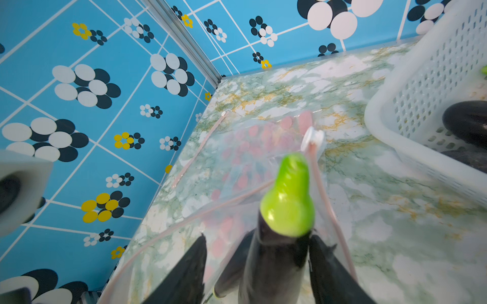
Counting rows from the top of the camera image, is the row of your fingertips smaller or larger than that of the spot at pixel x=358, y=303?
Smaller
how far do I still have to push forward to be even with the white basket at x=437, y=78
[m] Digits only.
0.173
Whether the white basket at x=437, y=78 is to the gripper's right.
Yes
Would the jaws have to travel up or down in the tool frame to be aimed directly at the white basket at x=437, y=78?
up
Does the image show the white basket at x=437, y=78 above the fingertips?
Yes
